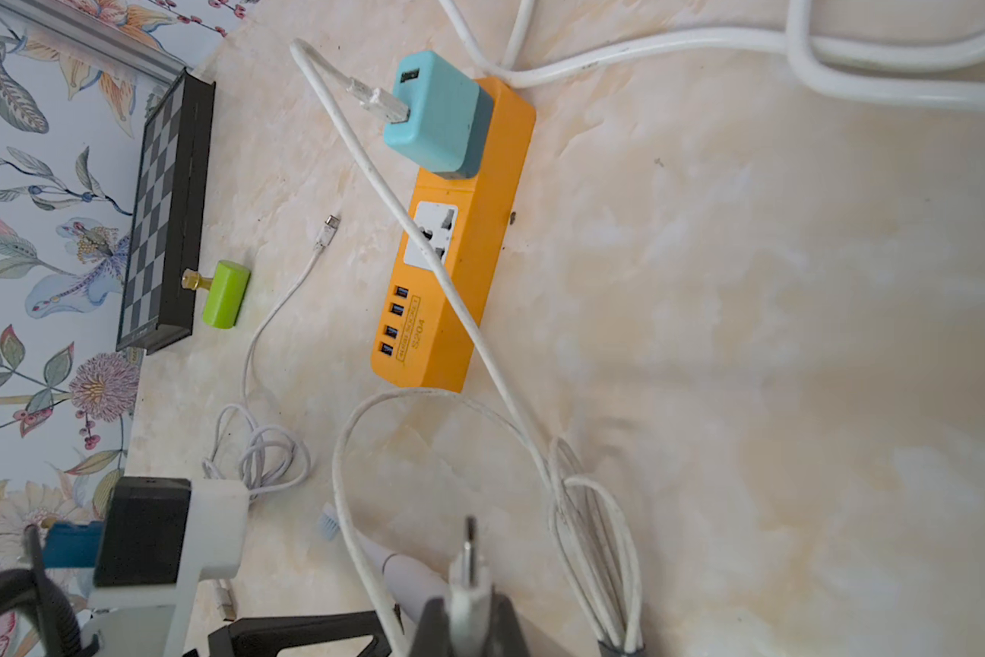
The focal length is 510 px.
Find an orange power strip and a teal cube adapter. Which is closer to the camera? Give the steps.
Orange power strip: at (458, 211), depth ≈ 26.2 cm
Teal cube adapter: at (443, 96), depth ≈ 23.2 cm
Compare the depths: 23.2 < 26.2
Answer: teal cube adapter
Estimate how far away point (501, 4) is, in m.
0.31
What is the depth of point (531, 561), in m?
0.24
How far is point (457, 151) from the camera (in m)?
0.24
